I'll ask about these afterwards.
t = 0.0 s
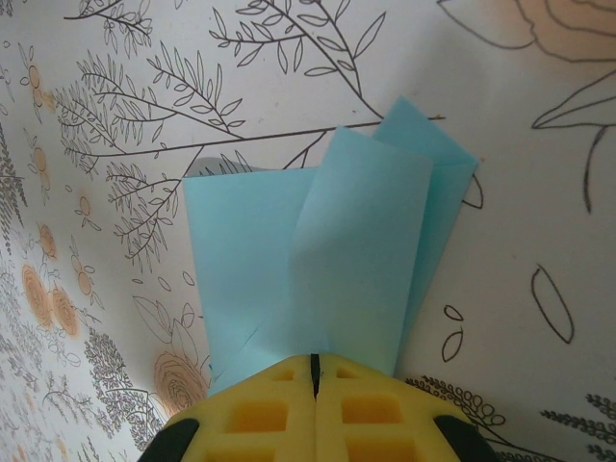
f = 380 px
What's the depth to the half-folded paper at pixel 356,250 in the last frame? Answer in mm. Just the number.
77
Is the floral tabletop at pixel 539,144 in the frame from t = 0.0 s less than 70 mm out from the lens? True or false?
true
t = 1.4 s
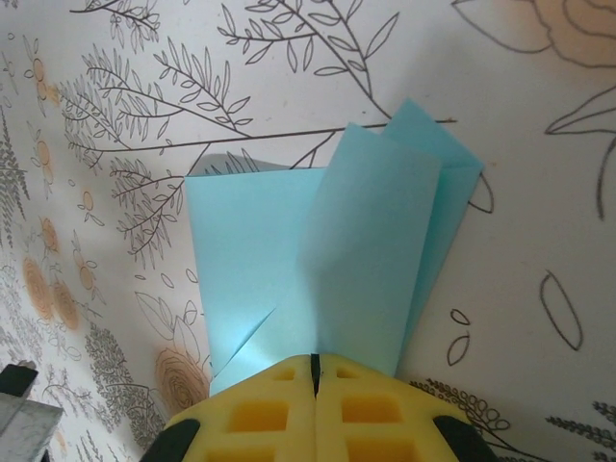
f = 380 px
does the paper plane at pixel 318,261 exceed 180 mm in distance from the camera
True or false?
false
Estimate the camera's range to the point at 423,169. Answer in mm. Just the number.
66
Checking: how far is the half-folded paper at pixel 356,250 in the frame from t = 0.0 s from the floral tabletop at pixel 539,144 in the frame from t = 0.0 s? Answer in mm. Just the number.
37
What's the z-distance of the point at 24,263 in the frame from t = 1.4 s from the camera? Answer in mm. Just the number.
231
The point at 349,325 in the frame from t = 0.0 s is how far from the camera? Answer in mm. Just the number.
83
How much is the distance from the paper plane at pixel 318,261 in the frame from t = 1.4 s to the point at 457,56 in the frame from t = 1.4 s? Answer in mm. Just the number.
47
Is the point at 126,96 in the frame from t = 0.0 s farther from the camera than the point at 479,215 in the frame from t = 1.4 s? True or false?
true
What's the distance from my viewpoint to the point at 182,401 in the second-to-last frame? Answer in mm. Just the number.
144
